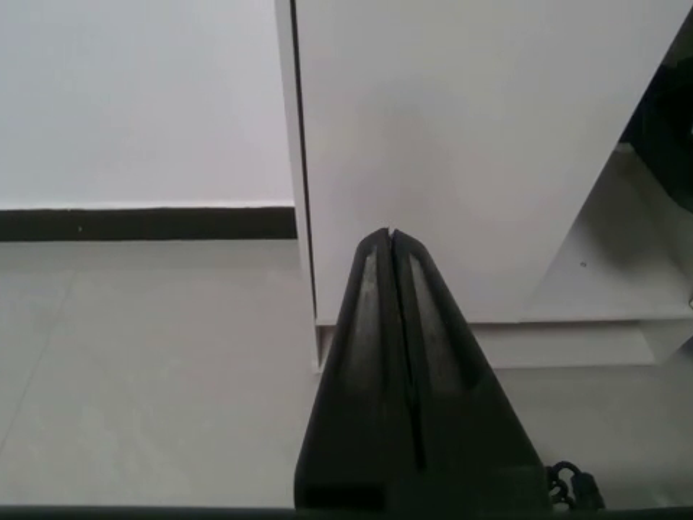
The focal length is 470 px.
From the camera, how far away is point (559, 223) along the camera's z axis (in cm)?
44.3

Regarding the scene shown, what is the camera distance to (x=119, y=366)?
0.68m

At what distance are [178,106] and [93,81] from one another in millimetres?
106

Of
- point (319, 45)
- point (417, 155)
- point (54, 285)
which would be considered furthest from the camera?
point (54, 285)

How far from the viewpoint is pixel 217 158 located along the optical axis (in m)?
0.69

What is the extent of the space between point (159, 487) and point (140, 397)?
12.6 cm

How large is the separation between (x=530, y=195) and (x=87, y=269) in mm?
689

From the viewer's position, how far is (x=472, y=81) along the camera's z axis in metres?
0.33

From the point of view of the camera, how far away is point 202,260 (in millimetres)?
784

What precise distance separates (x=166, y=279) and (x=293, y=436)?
13.01 inches

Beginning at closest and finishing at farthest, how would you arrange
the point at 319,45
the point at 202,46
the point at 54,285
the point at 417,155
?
1. the point at 319,45
2. the point at 417,155
3. the point at 202,46
4. the point at 54,285

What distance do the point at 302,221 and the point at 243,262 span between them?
1.254 feet

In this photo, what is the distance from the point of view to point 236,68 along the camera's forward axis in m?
0.59

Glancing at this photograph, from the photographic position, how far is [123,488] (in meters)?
0.58

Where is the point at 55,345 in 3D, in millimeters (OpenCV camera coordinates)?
(-431, 127, 691)

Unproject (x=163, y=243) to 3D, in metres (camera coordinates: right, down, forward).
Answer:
(-0.313, -0.028, 0.802)

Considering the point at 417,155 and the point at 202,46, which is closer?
the point at 417,155

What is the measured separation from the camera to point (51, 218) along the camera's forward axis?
752 millimetres

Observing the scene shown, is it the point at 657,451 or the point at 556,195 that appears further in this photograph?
the point at 657,451

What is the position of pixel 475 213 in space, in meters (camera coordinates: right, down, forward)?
(0.118, -0.043, 0.432)

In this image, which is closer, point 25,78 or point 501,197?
point 501,197

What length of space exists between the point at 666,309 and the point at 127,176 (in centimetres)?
77.5

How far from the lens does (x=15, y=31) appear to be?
21.86 inches
